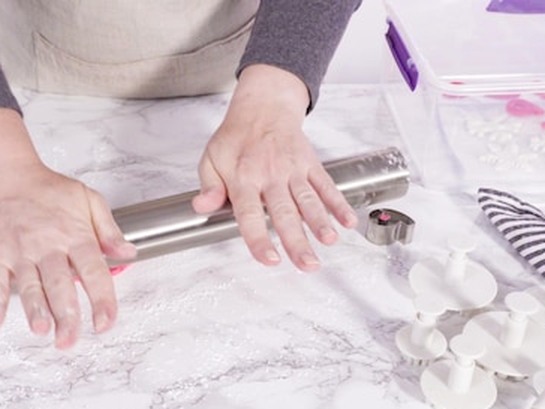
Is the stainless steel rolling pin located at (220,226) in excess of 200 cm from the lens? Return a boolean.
false
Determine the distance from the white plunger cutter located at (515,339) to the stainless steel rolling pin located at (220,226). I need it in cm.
26.1
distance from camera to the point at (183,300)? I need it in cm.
104.2
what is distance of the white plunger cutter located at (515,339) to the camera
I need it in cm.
96.5
